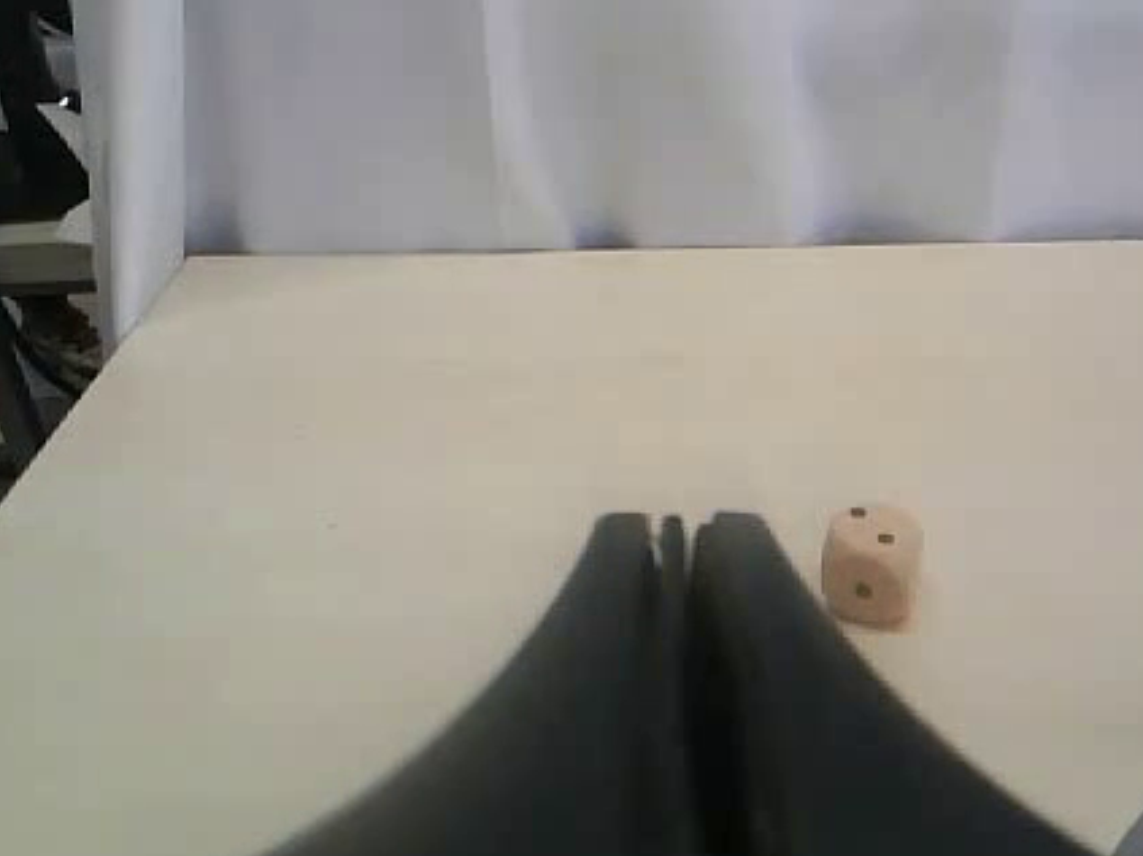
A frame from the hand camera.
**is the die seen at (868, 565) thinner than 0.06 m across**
Yes

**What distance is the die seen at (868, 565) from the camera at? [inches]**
Roughly 16.7 in

